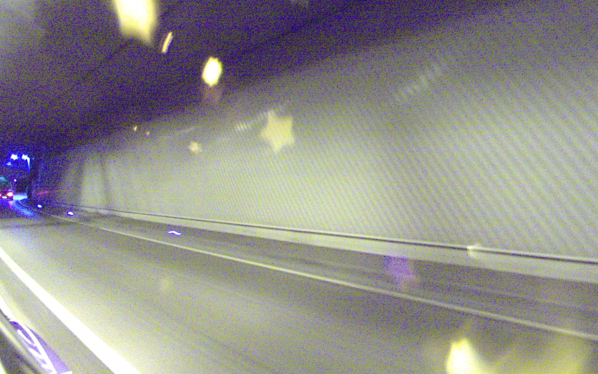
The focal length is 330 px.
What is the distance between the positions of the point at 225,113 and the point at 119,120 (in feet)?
26.3

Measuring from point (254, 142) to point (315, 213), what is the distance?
2.59 metres

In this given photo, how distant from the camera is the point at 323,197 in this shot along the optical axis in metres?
6.88

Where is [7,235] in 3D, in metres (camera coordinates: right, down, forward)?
(-8.88, 1.42, 9.88)

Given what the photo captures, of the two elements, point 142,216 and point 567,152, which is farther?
point 142,216

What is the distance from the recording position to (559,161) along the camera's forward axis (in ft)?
14.1

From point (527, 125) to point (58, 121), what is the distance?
21590 millimetres

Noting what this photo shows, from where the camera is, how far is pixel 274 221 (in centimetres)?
795

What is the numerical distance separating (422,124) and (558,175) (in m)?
1.97

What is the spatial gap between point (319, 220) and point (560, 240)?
4012mm

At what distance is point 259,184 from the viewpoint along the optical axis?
8.20m

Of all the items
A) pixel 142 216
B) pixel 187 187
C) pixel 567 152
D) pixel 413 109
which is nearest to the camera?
pixel 567 152

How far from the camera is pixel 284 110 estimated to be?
7439 millimetres

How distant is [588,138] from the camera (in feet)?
13.6

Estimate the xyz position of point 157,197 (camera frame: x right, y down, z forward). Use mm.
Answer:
(-5244, 398, 12073)

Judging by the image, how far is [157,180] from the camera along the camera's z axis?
1203 centimetres

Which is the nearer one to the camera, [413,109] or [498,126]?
[498,126]

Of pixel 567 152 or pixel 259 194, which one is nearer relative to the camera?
pixel 567 152

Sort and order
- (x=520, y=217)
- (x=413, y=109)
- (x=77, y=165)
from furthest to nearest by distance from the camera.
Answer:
(x=77, y=165), (x=413, y=109), (x=520, y=217)

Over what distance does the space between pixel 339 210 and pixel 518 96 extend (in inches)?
137

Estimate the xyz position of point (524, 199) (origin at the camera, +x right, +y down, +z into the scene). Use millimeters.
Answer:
(3148, 171, 4570)

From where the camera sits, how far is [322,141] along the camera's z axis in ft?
22.4

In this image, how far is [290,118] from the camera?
7.36 m
